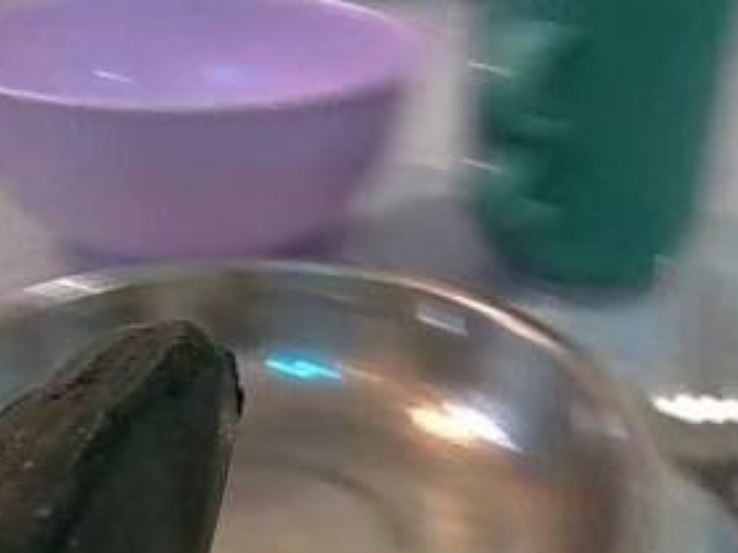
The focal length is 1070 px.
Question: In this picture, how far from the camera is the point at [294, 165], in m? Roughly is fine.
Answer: Estimated at 0.30 meters.

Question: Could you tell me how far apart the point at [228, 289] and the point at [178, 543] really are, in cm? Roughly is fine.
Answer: Somewhere around 18 centimeters.

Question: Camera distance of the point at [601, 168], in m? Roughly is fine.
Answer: Its depth is about 0.29 meters.

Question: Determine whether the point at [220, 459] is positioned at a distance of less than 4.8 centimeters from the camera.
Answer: Nope

